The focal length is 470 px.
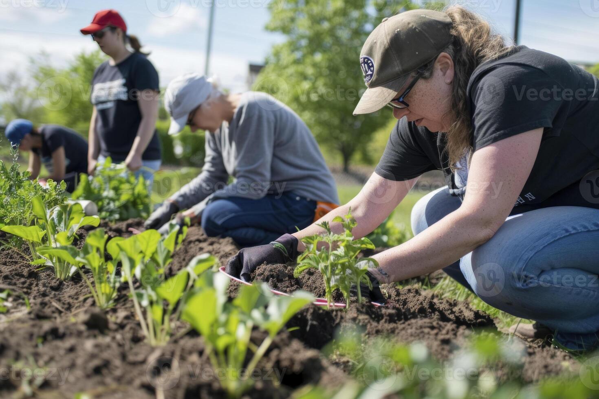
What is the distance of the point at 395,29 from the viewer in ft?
5.58

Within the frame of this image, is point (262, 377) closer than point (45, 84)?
Yes

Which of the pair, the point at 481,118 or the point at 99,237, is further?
the point at 481,118

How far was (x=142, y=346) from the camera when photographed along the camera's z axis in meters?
1.12

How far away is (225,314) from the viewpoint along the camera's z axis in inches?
38.5

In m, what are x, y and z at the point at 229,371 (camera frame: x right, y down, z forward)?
(-0.14, 0.34, 0.93)

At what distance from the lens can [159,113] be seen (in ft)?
65.6

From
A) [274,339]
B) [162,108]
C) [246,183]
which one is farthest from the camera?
[162,108]

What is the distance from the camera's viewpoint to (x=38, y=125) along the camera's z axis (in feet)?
54.6

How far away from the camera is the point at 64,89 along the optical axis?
14125mm

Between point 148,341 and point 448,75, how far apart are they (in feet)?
4.53

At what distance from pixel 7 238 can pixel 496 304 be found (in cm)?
226

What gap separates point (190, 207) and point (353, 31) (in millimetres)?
18387

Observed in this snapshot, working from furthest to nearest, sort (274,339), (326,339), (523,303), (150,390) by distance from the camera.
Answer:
1. (523,303)
2. (326,339)
3. (274,339)
4. (150,390)

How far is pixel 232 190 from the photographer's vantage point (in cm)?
338

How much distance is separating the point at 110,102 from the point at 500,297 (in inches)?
142

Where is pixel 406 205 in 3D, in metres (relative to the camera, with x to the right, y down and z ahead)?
(1.79, 0.10, 7.91)

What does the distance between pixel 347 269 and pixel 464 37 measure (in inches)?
38.5

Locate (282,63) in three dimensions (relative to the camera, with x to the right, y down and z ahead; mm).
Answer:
(-803, -6321, 21859)

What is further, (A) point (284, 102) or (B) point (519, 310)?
(A) point (284, 102)

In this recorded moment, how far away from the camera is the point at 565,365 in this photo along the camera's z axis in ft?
4.38

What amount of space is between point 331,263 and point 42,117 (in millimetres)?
18606

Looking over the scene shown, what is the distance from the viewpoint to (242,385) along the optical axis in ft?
3.06
